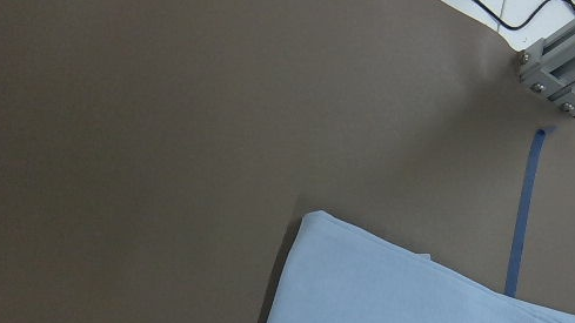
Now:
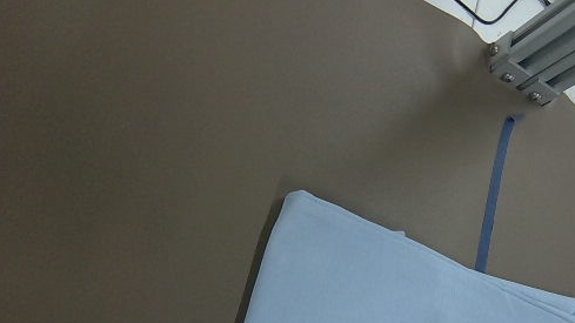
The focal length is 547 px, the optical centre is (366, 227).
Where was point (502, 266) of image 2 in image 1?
[533, 288]
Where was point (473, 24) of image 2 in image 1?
[498, 29]
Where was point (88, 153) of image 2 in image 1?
[92, 172]
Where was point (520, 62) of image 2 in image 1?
[552, 72]
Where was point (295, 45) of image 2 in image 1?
[315, 54]
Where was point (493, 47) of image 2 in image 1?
[523, 55]
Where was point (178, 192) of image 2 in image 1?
[188, 213]
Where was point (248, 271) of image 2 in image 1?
[263, 299]
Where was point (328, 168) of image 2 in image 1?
[349, 186]
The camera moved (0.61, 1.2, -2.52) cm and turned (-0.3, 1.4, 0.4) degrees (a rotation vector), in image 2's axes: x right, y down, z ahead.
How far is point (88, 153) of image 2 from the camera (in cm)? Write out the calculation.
Match in image 1: (92, 172)
Lens distortion: small
Corrected for the turn = (92, 172) rotated by (0.3, -1.4, -0.4) degrees = (75, 170)
Parallax in y = 170 - 153 = 17 px
Pixels from centre = 170 - 227 = -57 px
Depth = (focal length * move down - pixels from centre * move ahead) / parallax = (547 * 1.2 - (-57) * (-2.52)) / 17 = (656.4 - 143.64) / 17 = 512.76 / 17 = 30.2 cm
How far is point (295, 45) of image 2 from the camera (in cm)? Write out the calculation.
Match in image 1: (315, 54)
Lens distortion: small
Corrected for the turn = (315, 54) rotated by (0.3, -1.4, -0.4) degrees = (300, 51)
Parallax in y = 51 - 45 = 6 px, too small to triangulate
Depth by eye ~ 38.2 cm
